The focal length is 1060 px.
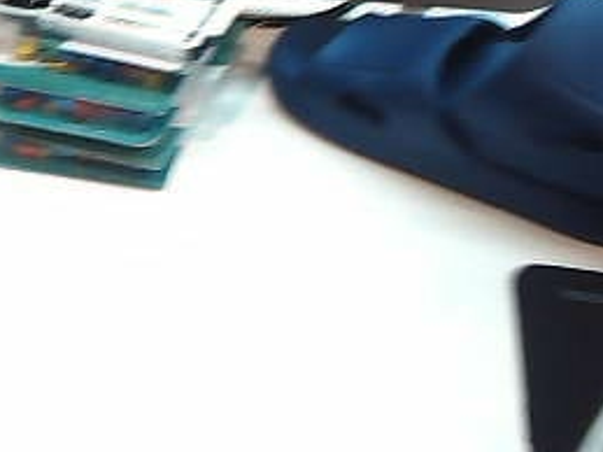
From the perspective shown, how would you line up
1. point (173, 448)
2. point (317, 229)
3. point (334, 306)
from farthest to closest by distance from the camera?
point (317, 229) > point (334, 306) > point (173, 448)

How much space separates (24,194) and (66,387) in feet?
0.53

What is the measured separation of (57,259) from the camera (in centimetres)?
59.6

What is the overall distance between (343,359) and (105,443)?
0.13 metres

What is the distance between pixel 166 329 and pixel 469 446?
6.22 inches

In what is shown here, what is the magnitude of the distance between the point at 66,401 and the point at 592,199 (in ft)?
1.02

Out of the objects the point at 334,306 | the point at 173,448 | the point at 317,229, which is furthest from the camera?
the point at 317,229

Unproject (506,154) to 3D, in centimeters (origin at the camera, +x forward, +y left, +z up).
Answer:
(63.0, -11.6, 4.2)

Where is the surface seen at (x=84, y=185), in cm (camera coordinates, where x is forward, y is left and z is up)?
(65.1, 13.4, 2.4)

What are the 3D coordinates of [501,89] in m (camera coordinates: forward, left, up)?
(0.616, -0.111, 0.077)

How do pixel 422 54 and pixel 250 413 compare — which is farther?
pixel 422 54

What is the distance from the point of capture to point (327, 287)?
59.6cm

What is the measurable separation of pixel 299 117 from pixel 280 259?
138 millimetres

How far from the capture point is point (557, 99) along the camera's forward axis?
601 millimetres

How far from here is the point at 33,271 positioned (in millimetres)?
588

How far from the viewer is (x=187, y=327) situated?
1.849ft

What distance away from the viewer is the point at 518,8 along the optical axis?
0.80 m

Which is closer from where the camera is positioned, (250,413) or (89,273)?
(250,413)

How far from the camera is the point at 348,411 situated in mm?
530

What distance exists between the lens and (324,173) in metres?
0.68

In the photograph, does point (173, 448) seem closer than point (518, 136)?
Yes

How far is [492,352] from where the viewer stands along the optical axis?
568mm

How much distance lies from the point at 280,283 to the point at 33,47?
235mm
